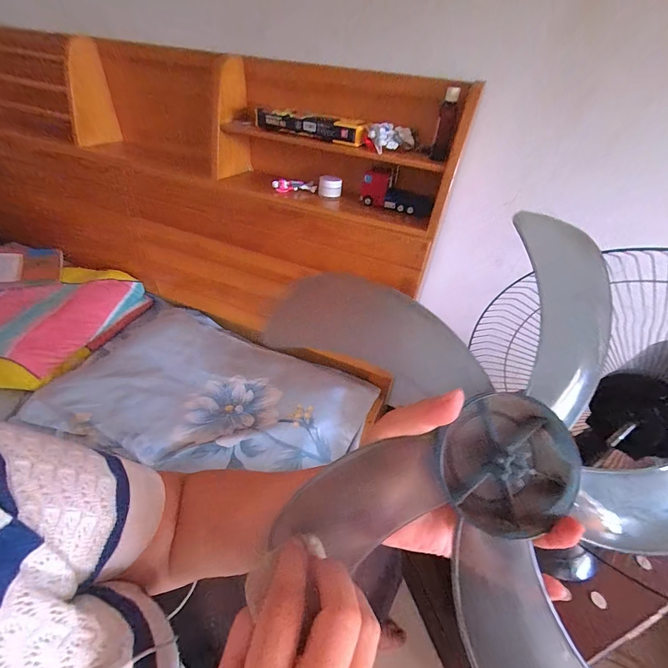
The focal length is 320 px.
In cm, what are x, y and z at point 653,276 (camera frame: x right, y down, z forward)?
(31.8, -5.7, 32.3)

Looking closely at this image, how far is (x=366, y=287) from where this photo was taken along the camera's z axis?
78.8 centimetres

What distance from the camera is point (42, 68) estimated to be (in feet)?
2.939

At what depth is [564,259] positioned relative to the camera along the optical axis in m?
0.238

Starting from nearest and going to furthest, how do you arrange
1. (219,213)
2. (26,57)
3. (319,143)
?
(319,143) < (219,213) < (26,57)

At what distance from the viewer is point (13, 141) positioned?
1006 mm

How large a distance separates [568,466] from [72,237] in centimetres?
140.1

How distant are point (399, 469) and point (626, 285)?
0.331 metres

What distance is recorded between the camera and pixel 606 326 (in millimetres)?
235

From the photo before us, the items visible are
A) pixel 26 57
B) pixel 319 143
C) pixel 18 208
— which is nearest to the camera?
pixel 319 143

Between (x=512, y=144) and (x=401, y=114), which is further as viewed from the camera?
(x=401, y=114)

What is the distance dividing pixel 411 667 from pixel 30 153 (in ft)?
5.927

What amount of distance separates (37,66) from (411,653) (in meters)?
1.882

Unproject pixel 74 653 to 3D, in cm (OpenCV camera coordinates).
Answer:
(-14.1, 17.3, 17.6)

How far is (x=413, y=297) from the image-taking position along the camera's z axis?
74.5 centimetres

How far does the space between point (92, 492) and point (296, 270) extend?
0.634 meters

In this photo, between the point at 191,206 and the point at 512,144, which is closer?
the point at 512,144

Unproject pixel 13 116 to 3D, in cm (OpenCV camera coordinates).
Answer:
(-95.9, -65.3, 97.2)

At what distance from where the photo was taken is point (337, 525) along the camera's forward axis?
22.4 cm

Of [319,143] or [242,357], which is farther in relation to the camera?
[242,357]

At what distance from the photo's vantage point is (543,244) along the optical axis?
0.241m

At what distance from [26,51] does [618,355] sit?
4.967ft

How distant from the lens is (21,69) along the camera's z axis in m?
0.930
